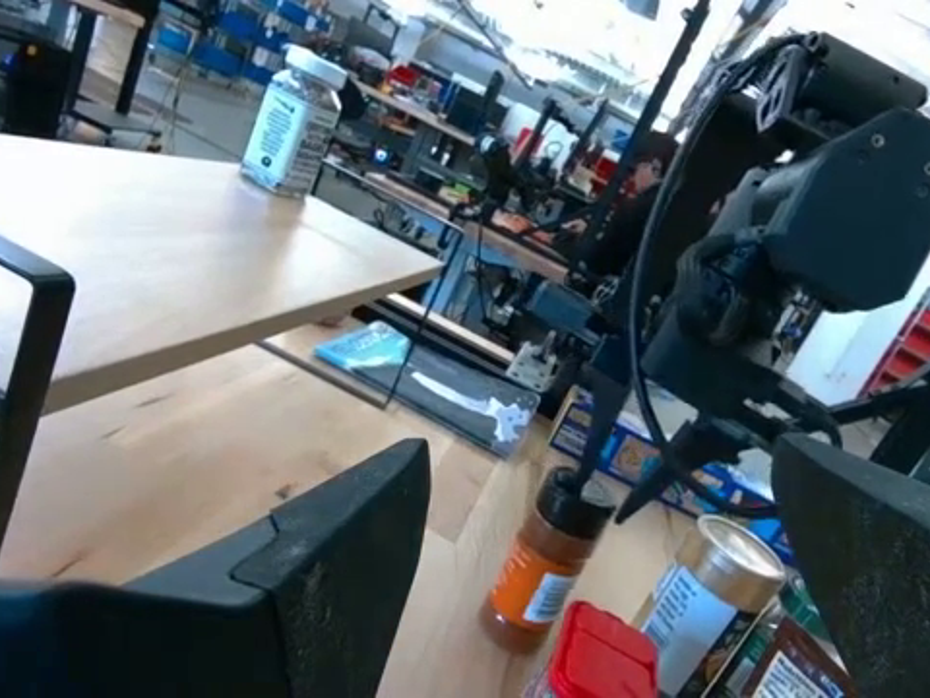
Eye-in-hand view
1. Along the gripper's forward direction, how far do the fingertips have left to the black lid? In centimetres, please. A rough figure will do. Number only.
21
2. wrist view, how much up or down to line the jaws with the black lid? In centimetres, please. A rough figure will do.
down by 15
